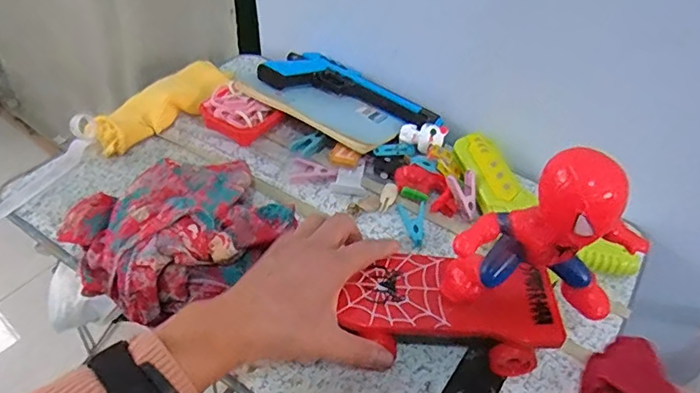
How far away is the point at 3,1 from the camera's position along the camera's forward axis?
1.123 meters

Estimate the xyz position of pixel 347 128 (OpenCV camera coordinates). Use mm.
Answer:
(-3, -81, 628)

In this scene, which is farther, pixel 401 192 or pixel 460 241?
pixel 401 192

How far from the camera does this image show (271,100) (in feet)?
2.070

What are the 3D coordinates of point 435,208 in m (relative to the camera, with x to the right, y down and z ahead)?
(0.092, 0.012, 0.566)

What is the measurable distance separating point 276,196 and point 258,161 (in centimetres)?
5.7

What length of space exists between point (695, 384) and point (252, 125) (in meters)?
0.555

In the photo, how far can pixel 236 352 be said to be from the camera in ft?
1.132

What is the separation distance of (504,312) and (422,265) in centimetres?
7.8

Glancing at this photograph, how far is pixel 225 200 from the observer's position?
1.551 ft

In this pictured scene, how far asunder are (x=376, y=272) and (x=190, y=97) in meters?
0.357

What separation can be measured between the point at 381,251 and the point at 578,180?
6.79 inches

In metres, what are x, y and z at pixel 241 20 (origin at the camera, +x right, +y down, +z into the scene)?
(-0.162, -0.263, 0.786)

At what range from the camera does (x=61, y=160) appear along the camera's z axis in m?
0.575

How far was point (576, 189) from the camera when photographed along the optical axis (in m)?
0.332

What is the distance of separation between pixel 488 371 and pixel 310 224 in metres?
0.194

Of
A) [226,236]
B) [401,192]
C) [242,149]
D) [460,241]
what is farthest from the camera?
[242,149]

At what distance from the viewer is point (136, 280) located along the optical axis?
406 mm

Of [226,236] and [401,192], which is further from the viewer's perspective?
[401,192]

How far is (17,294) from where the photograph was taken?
3.333ft

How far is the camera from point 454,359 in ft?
1.479

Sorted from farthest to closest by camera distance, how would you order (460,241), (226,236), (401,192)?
1. (401,192)
2. (226,236)
3. (460,241)

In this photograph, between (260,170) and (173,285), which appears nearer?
(173,285)
